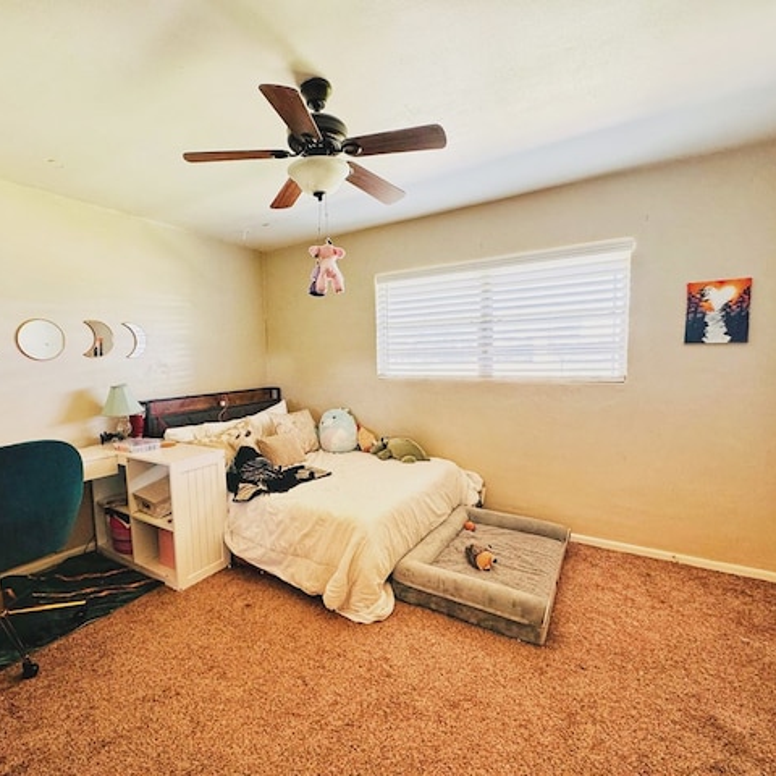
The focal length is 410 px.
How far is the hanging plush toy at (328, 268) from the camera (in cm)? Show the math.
Edges: (326, 239), (325, 296)
Actual size: about 31.6 cm
Size in the image = sqrt((326 - 325)^2 + (296 - 239)^2) = 57 px
Distance = focal length * actual size / size in the image = 410 * 31.6 / 57 = 227.3 cm
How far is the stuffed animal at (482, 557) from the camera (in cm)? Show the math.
Edges: (465, 557), (496, 557)
Actual size: about 17.8 cm
Size in the image = 496 - 465 = 31 px
Distance = focal length * actual size / size in the image = 410 * 17.8 / 31 = 235.4 cm
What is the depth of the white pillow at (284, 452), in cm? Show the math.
Edges: (259, 449), (303, 449)
Actual size: about 32.9 cm
Size in the image = 303 - 259 = 44 px
Distance = focal length * actual size / size in the image = 410 * 32.9 / 44 = 306.6 cm
